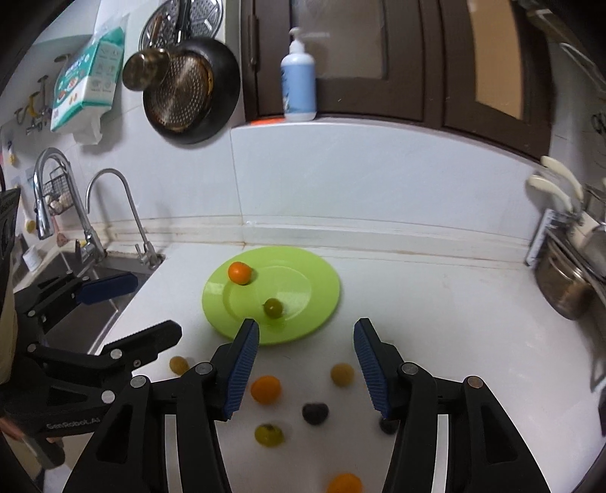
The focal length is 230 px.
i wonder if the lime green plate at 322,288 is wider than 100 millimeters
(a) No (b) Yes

b

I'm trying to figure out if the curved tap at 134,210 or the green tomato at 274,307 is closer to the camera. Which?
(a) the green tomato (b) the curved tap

a

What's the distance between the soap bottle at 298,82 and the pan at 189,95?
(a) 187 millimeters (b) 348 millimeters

a

